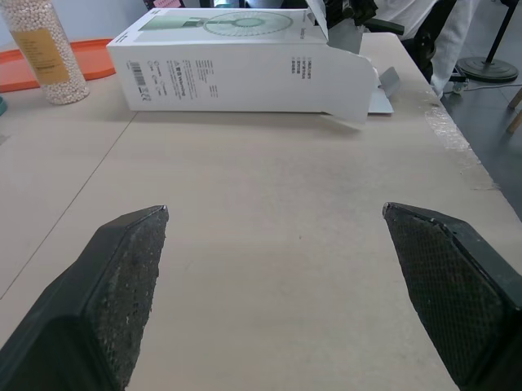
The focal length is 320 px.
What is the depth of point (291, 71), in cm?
39.2
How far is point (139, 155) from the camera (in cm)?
36.2
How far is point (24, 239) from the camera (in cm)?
27.4
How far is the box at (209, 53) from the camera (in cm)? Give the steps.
Real span ≈ 30.9 cm
Endpoints: (107, 48), (372, 63)
Apparent span = √((372 - 107)² + (63 - 48)²) = 265 px
Distance from the camera = focal length × real span / apparent span = 320 × 30.9 / 265 = 37.3 cm
